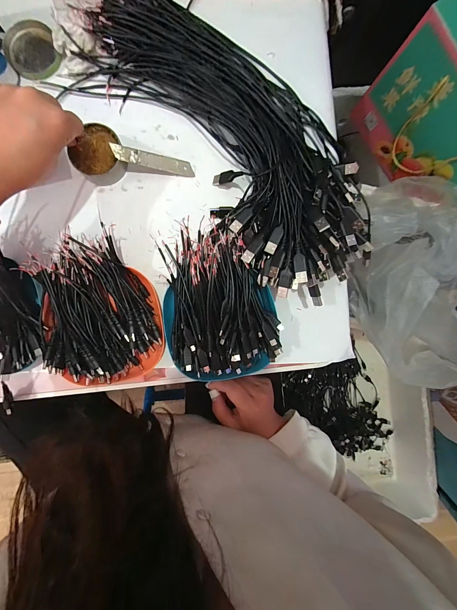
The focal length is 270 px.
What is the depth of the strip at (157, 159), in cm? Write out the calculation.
Opposite edges: (112, 151), (194, 172)
Actual span ≈ 10.9 cm
Apparent span = √((194 - 112)² + (172 - 151)²) = 85 px
Depth = focal length × actual span / apparent span = 270 × 10.9 / 85 = 34.6 cm
